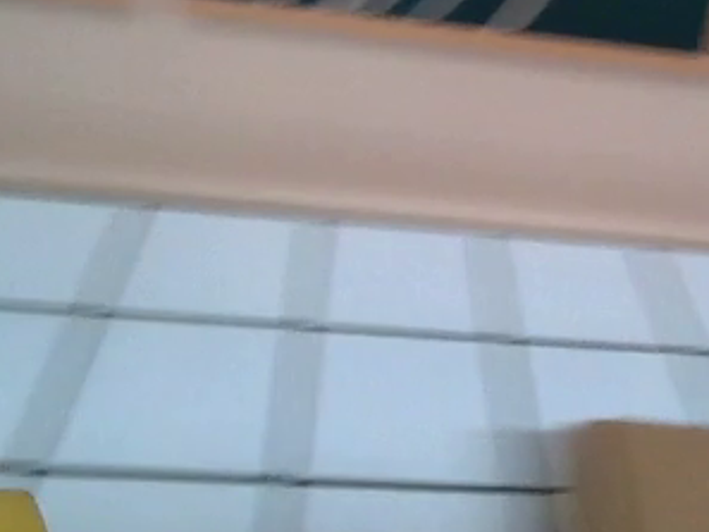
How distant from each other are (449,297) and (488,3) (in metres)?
0.17

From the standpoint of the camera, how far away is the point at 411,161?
57.8 cm

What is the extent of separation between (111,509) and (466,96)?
30.3cm

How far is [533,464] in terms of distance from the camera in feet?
1.34

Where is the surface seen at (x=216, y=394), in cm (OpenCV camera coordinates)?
(-5.9, 5.6, 43.4)

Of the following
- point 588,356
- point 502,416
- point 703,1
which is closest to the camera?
point 502,416

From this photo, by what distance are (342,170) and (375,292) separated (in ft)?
0.35

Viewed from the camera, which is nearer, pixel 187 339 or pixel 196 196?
pixel 187 339

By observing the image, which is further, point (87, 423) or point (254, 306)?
point (254, 306)

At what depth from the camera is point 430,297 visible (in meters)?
0.51

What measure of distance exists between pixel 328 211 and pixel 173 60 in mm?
124

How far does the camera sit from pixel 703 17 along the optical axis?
0.52 m

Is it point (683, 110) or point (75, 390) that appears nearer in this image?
point (75, 390)

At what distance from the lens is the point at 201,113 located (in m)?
0.57

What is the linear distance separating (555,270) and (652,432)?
18.6 cm

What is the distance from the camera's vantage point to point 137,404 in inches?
16.77

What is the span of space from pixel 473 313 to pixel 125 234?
0.19 meters

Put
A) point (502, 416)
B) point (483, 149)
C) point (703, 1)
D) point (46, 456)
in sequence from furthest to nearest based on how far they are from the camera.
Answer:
point (483, 149) > point (703, 1) > point (502, 416) > point (46, 456)

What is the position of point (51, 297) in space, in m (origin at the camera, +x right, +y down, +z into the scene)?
(-0.143, 0.014, 0.483)

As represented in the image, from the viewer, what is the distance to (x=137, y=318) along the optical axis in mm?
475

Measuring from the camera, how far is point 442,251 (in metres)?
0.54

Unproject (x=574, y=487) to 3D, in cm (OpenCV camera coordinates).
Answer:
(9.1, 9.2, 38.9)

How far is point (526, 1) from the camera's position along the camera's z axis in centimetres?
52.1
